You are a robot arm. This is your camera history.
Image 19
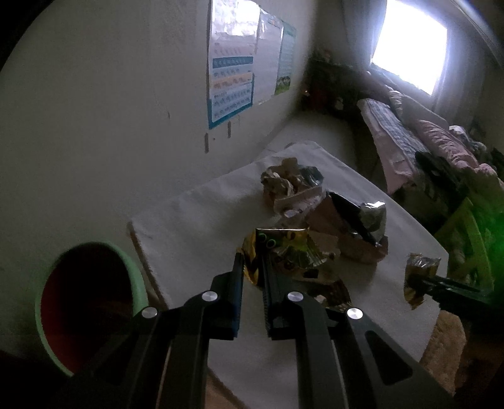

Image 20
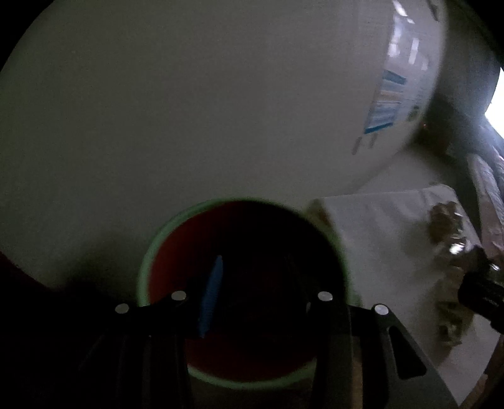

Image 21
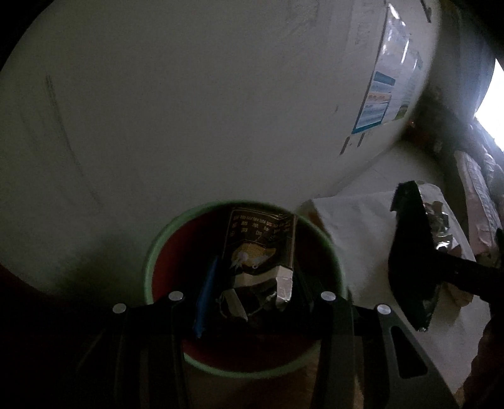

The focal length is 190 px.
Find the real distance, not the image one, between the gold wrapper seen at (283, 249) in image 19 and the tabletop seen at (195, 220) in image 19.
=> 23.5 cm.
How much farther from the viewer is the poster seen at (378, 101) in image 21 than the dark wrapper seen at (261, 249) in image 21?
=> 48.8 cm.
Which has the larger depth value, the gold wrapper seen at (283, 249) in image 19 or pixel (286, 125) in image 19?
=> Pixel (286, 125) in image 19.
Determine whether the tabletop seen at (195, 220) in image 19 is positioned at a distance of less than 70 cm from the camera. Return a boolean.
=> True
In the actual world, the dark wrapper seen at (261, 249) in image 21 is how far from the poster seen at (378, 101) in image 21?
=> 87.4 cm.
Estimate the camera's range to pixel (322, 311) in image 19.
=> 6.9 cm.
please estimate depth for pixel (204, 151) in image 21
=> 29.9 cm.
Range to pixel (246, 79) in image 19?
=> 75.0 cm.
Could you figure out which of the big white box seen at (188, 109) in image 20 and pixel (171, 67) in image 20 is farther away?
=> The big white box seen at (188, 109) in image 20.
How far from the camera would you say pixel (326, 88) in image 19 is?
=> 193.9 cm.
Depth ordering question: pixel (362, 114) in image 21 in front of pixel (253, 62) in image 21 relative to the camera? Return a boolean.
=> False
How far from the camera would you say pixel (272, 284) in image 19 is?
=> 8.5 cm.
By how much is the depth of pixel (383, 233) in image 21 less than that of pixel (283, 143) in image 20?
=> 9.7 cm.
